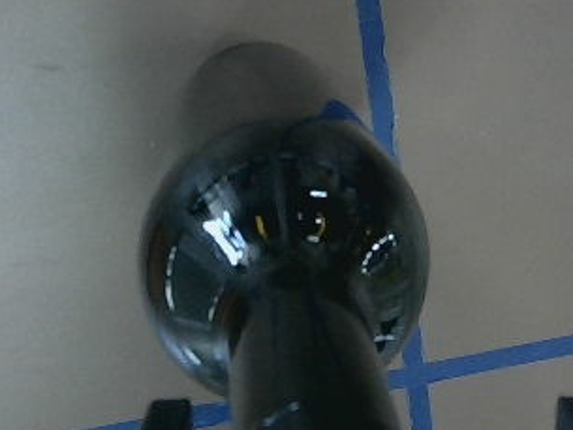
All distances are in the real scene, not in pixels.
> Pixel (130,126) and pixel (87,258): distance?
Approximately 6.0 cm.
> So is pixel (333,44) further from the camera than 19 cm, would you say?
Yes.
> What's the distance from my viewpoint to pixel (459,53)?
Approximately 35.3 cm.
